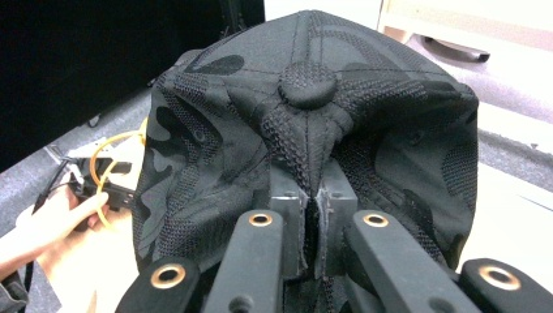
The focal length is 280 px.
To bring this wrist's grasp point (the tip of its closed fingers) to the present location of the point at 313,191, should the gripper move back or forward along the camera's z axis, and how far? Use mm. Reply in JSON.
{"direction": "back", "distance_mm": 22}

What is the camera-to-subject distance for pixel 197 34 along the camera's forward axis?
64.70 inches

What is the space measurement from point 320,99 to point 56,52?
4.900 ft

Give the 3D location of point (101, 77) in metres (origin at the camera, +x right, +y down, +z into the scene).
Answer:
(-0.859, -0.386, 1.383)

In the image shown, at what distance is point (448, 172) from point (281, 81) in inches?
3.68

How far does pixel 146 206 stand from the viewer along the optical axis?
6.22 inches

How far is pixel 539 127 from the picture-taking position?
51.96 inches

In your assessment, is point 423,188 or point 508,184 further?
point 508,184

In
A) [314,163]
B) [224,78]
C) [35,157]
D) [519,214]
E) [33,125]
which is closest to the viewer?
[314,163]

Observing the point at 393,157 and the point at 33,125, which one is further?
the point at 33,125

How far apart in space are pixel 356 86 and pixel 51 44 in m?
1.482

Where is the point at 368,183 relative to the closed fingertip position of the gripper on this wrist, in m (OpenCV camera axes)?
(0.030, 0.005, 0.007)

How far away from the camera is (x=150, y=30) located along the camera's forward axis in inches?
56.53

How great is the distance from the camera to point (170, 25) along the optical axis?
59.15 inches

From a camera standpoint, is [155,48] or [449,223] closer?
[449,223]

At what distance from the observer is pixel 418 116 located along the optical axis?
113 millimetres

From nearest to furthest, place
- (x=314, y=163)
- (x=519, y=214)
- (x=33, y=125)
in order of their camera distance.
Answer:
(x=314, y=163)
(x=519, y=214)
(x=33, y=125)

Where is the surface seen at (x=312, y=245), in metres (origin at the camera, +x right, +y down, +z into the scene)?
(0.012, 0.029, 0.092)

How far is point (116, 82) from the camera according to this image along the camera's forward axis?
1459 millimetres

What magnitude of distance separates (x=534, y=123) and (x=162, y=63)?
1.920 meters

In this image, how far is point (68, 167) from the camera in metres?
0.452

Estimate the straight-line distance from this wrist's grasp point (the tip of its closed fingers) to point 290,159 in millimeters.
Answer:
19

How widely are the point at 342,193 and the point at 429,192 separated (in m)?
0.072

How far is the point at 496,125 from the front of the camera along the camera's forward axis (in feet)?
4.409

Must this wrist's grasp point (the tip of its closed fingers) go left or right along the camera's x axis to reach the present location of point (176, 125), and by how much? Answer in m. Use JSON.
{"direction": "left", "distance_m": 0.059}

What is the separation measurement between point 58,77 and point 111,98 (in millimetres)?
270

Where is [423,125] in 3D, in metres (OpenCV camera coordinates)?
(0.062, -0.013, 0.119)
